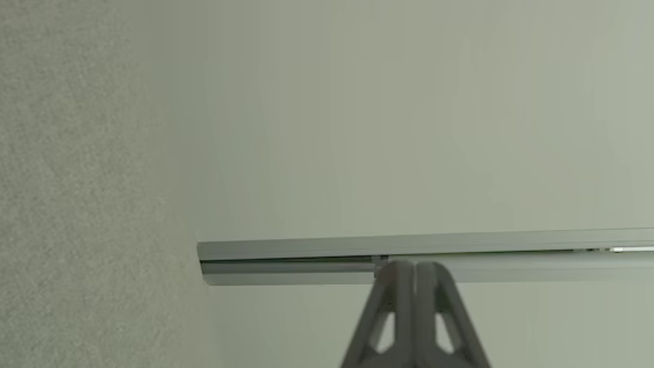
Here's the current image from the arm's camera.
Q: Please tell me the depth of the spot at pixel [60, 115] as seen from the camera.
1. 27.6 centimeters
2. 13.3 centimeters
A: 1.
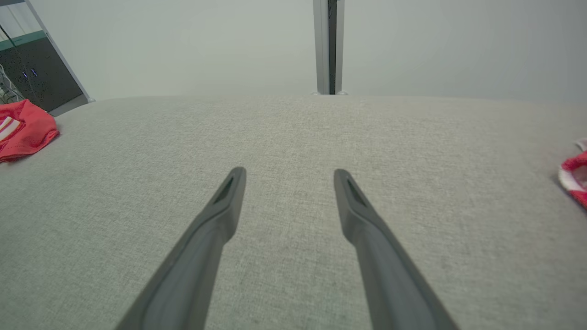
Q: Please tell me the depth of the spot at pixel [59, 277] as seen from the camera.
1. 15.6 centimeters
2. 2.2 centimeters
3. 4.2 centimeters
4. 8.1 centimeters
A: 1.
